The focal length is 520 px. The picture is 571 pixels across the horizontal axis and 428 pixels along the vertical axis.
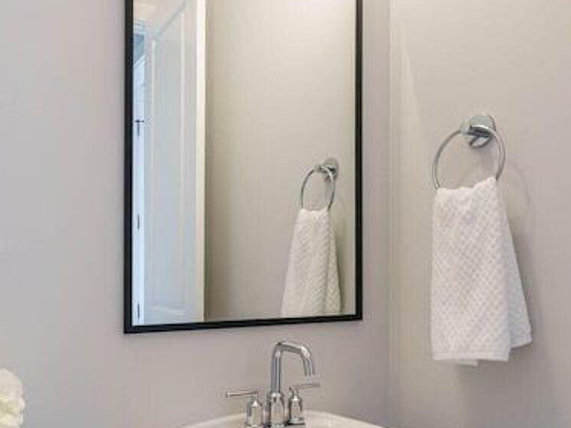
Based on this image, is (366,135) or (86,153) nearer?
(86,153)

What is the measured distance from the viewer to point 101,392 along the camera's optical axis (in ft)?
3.12

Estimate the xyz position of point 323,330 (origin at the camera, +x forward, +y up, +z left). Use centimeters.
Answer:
(128, -29, -9)

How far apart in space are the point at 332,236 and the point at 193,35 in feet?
1.90

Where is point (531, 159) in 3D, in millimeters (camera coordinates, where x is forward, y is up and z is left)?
(1134, 107, -502)

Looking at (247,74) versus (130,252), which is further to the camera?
(247,74)

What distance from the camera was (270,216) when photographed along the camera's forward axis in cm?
126

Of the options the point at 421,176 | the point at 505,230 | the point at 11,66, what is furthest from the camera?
the point at 421,176

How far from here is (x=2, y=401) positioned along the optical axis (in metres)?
0.72

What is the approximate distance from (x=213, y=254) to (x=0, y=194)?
1.50ft

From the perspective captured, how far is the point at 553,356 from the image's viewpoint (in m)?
1.07

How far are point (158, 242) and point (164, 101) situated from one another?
0.30 metres

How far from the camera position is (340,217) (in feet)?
4.44

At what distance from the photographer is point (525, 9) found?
119 centimetres

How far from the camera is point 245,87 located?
126cm

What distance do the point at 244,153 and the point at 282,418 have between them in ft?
2.00

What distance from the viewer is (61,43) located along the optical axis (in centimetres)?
98

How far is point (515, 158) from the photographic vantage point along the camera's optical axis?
1.16 meters

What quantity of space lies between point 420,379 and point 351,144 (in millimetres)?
631

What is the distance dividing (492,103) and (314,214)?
465 millimetres

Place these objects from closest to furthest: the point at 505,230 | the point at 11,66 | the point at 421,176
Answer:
the point at 11,66, the point at 505,230, the point at 421,176

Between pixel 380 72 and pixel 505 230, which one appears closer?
pixel 505 230

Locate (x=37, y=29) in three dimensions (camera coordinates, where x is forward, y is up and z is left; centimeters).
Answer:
(96, 34, 46)
